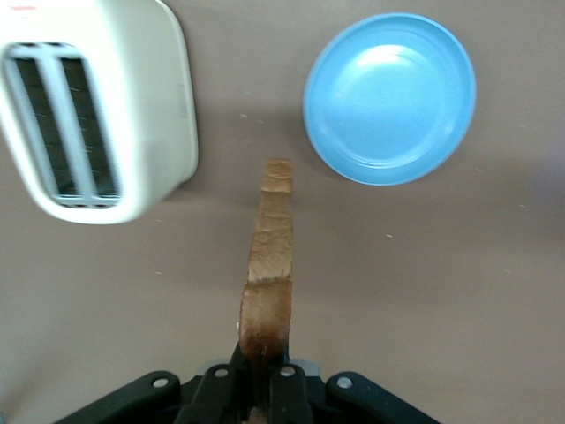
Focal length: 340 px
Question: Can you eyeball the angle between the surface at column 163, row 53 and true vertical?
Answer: Approx. 1 degree

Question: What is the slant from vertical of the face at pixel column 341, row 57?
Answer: Approx. 70 degrees

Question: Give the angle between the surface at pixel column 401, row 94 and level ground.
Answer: Approx. 1 degree

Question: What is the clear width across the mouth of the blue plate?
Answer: Approx. 19.0 centimetres

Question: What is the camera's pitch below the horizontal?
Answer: Approx. 64 degrees

